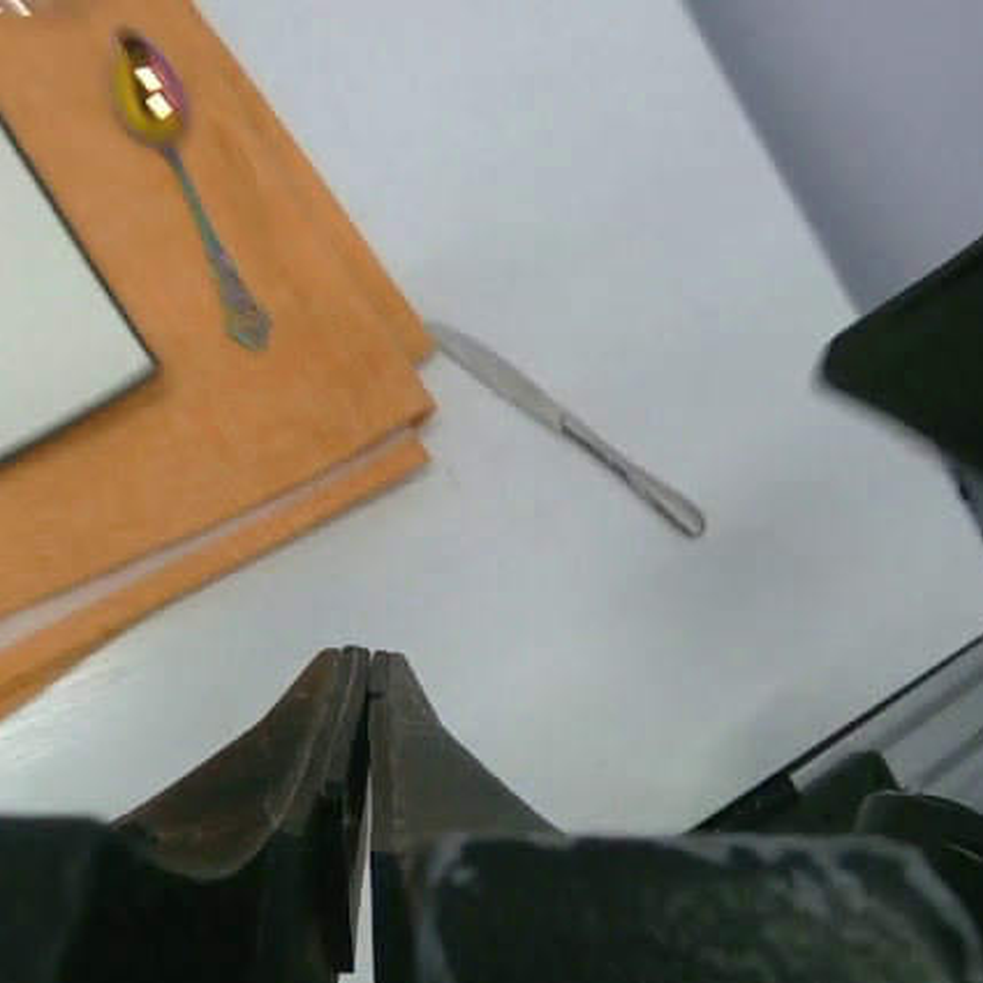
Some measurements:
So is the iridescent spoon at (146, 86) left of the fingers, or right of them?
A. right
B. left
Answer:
B
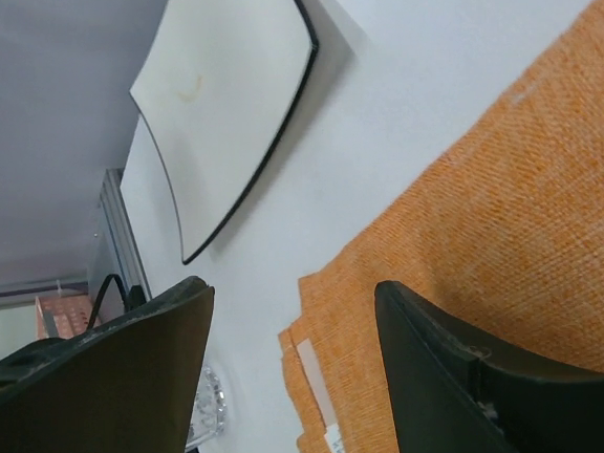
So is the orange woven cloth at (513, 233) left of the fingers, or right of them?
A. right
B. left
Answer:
A
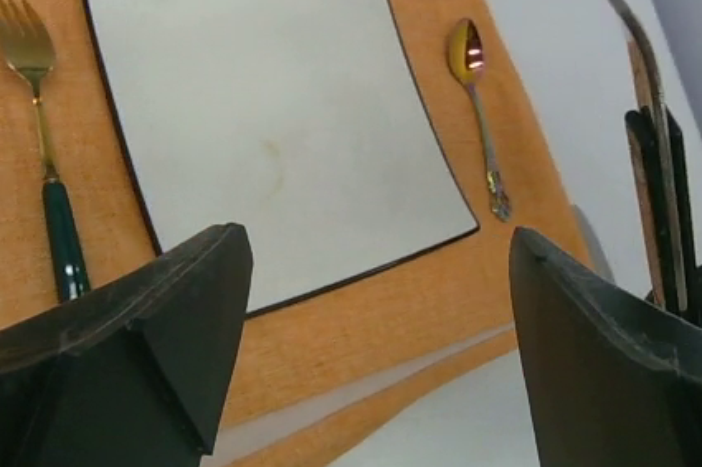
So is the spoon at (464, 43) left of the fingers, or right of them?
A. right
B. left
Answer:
A
